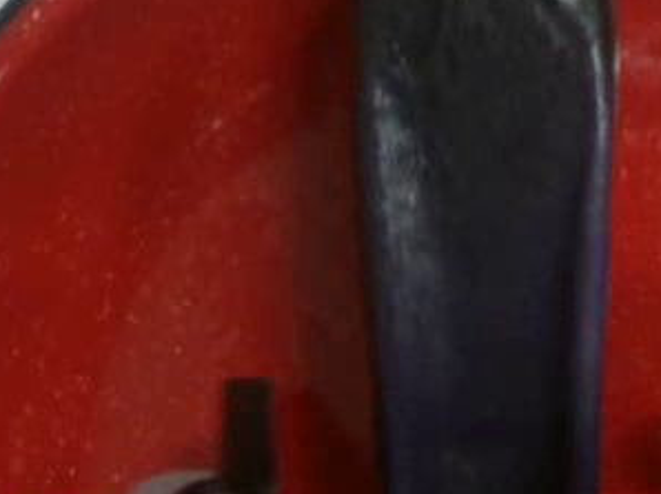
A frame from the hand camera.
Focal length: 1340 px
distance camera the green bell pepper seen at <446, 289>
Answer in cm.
This image doesn't seem to have a green bell pepper in it.
So how far away from us is the eggplant seen at <484, 244> in this picture? Answer in cm.
19.4 centimetres
Tell me the distance from the viewpoint to point <489, 91>. Answer in cm.
19.2 centimetres
What's the camera's distance to point <189, 455>? Answer in cm.
23.0 centimetres
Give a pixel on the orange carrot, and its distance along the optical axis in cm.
I don't see the orange carrot anywhere in the frame.
